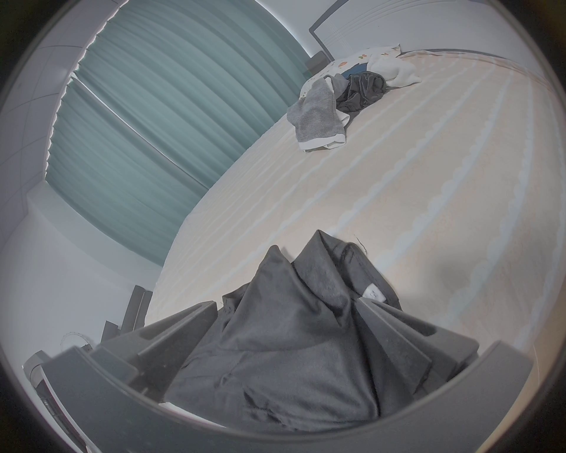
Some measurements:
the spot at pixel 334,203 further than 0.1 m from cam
Yes.

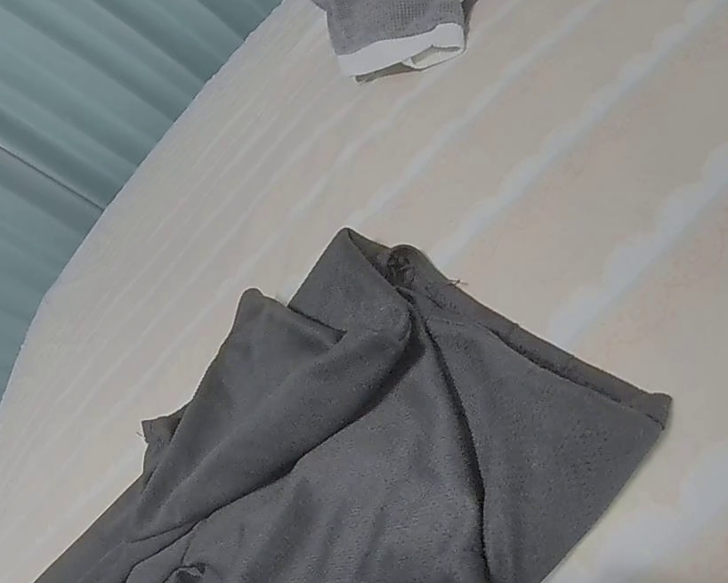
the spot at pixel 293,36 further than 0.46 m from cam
Yes.

